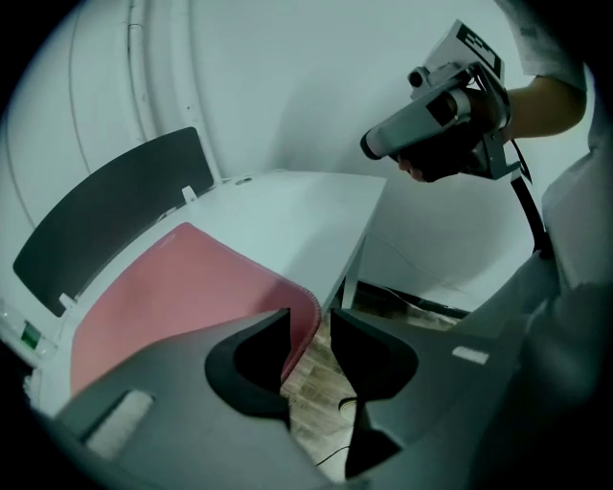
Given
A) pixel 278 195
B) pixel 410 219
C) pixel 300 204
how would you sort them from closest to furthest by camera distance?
1. pixel 300 204
2. pixel 278 195
3. pixel 410 219

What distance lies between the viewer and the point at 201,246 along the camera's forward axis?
0.704 ft

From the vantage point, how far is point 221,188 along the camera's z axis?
1.623ft

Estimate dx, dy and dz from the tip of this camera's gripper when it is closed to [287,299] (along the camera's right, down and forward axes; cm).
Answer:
(-2.8, 0.2, 2.5)

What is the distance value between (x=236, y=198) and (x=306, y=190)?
0.660 ft

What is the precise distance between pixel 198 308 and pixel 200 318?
14 millimetres

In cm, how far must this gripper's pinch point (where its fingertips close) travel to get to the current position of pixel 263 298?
5.8

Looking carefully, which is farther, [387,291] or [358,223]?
[387,291]

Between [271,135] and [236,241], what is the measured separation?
0.51 meters

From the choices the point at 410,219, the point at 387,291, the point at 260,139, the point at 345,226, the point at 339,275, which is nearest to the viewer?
the point at 339,275

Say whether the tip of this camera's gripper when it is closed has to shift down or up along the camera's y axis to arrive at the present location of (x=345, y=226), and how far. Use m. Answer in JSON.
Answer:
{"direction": "up", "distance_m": 0.079}

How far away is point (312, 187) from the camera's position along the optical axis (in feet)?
1.19

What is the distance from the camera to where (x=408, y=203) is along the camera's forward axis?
16.84 inches

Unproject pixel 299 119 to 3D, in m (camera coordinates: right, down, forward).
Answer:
(-0.031, -0.430, 0.410)

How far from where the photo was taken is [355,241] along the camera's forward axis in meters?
0.19

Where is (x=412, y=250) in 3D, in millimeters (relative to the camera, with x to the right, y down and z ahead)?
(430, 31, 522)

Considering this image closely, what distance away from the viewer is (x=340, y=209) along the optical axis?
0.852 feet

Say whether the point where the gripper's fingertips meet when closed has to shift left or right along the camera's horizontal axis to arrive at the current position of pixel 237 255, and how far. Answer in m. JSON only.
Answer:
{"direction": "left", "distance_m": 0.107}

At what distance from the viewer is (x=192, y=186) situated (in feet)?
1.38

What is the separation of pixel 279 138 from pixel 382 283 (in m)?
0.85

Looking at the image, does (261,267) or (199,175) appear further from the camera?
(199,175)

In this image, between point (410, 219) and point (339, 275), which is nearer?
point (339, 275)

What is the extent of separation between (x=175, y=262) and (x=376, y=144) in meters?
0.31

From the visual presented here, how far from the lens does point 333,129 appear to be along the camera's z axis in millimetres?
393

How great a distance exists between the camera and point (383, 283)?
723 millimetres

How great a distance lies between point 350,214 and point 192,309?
0.26 meters

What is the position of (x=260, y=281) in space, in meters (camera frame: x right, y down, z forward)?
(-0.053, 0.043, 0.152)
